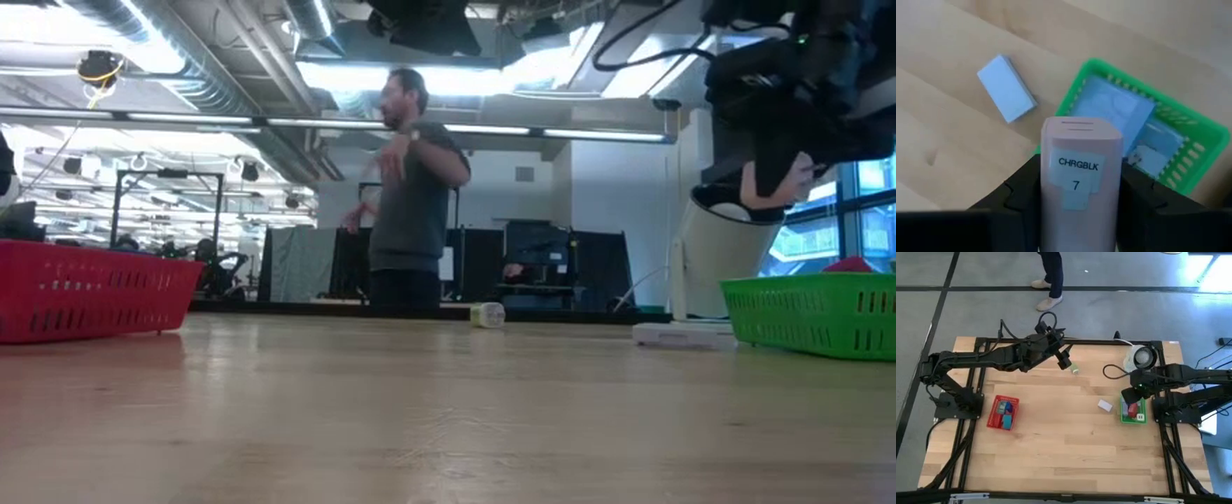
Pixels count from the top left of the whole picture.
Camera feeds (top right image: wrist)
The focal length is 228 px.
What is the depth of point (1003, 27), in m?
0.24
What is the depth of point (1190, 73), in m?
0.20
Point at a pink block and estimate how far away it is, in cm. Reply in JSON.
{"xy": [1080, 178], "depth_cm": 7.1}
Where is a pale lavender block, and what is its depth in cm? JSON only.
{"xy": [1006, 89], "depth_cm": 23.0}
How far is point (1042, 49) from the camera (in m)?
0.23
